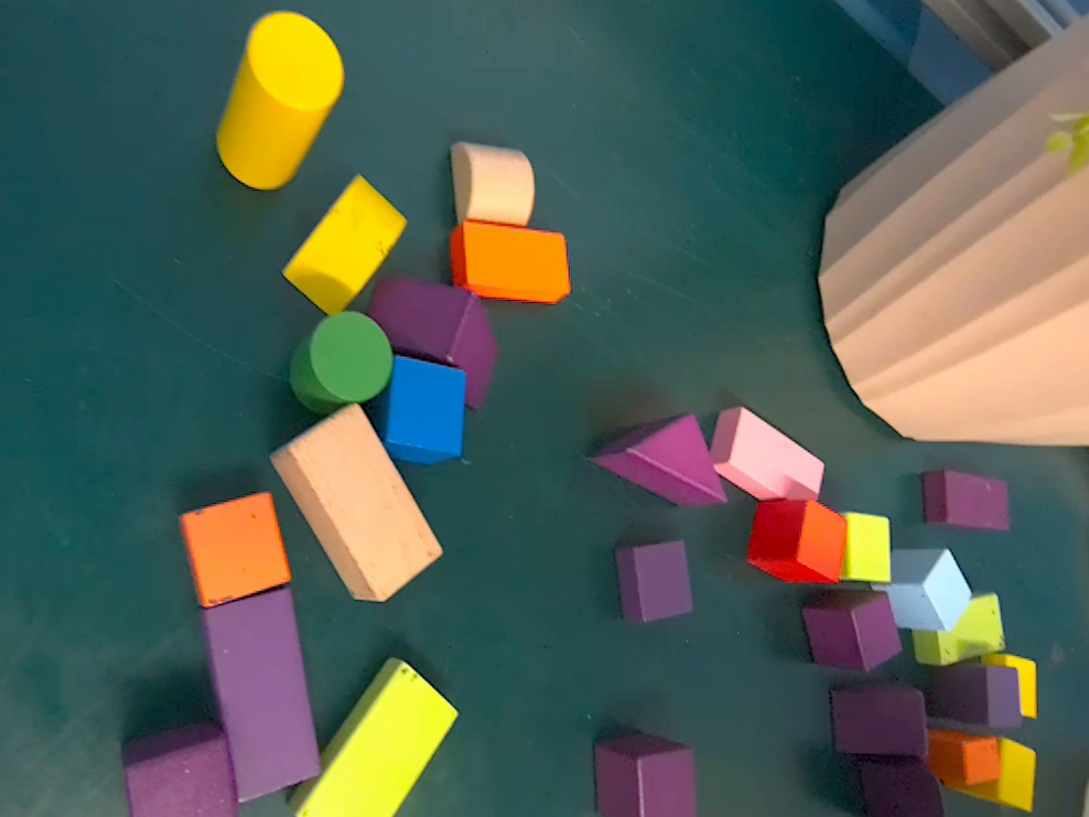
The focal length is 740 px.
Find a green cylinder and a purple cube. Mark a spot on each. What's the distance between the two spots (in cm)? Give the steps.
Green cylinder: at (345, 356), depth ≈ 25.5 cm
Purple cube: at (646, 765), depth ≈ 29.1 cm
Gap in the image plane ≈ 18.4 cm
Depth gap = 29.1 − 25.5 = 3.6 cm
Total distance = √(gap in the image plane² + depth gap²) = √(18.4² + 3.6²) = 18.7 cm
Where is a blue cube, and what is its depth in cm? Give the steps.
Position in the image: (426, 397)
Edge pixels: (382, 408), (464, 414)
Size in the image = √((464 − 382)² + (414 − 408)²) = 82 px
Actual size ≈ 3.0 cm
Depth = focal length × actual size / size in the image = 740 × 3.0 / 82 = 27.1 cm
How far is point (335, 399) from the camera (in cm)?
25.6
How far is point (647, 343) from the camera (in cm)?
35.3
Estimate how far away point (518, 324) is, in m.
0.32
